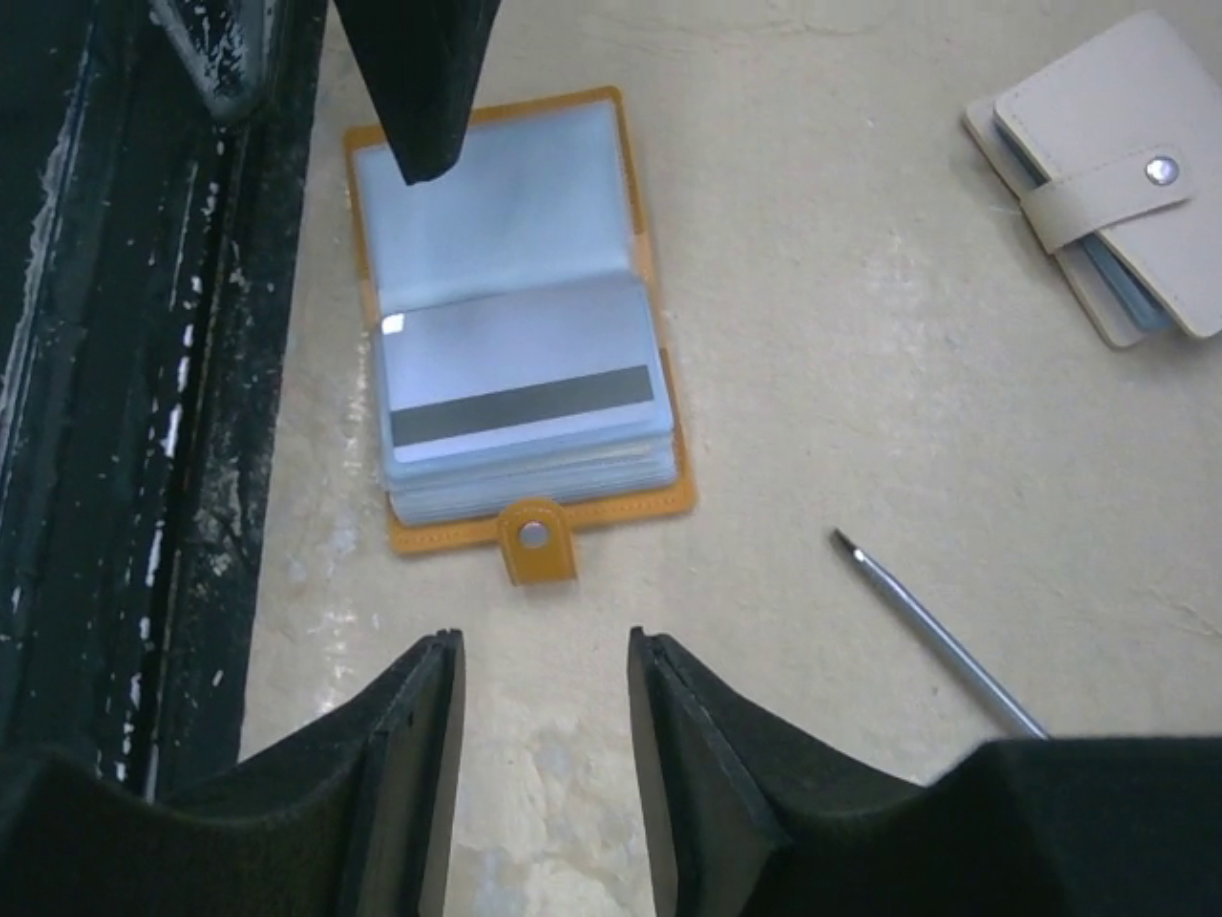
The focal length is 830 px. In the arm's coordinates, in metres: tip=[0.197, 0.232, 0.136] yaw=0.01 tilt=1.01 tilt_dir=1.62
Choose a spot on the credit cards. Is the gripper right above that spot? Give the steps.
Credit cards: at (522, 392)
Where the gripper would land: (575, 623)
Offset right in the image: about -0.016 m
Offset up in the image: about 0.074 m
Image right, in the arm's axes = (cos(yaw), sin(yaw)) = (cos(0.01), sin(0.01)) = (1.000, 0.010)
Image up, in the arm's axes = (-sin(yaw), cos(yaw)) = (-0.010, 1.000)
Move = offset right * image right + offset up * image up = -0.016 * (1.000, 0.010) + 0.074 * (-0.010, 1.000) = (-0.017, 0.074) m
Goal = tip + move = (0.197, 0.232) + (-0.017, 0.074) = (0.180, 0.306) m
Length of the move = sqrt((-0.017)^2 + 0.074^2) = 0.076 m
Lined up (within 0.02 m)? 0.076 >= 0.02, so no
